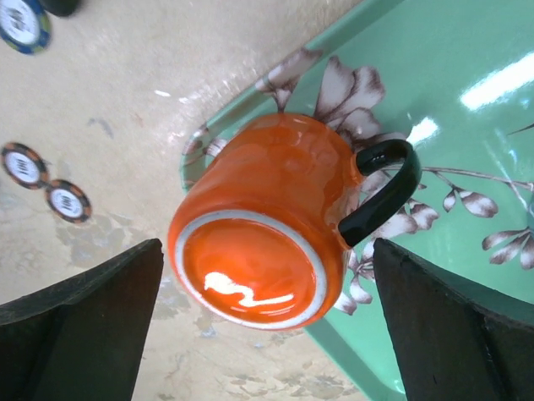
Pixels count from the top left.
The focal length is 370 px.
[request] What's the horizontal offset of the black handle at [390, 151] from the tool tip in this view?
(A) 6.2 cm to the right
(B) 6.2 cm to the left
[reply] A
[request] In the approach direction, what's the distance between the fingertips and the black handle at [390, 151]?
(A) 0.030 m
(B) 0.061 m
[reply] B
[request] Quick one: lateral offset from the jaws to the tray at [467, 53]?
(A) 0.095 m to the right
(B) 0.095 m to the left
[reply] A
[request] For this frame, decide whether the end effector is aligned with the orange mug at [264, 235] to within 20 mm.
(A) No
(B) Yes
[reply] B
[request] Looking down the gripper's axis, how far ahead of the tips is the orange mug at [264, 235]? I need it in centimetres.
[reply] 1.0 cm.
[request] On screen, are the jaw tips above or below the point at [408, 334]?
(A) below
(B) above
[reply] B
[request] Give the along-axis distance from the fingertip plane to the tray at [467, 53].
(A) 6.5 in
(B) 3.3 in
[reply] B
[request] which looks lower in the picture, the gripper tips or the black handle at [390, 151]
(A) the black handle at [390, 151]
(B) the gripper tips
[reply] B
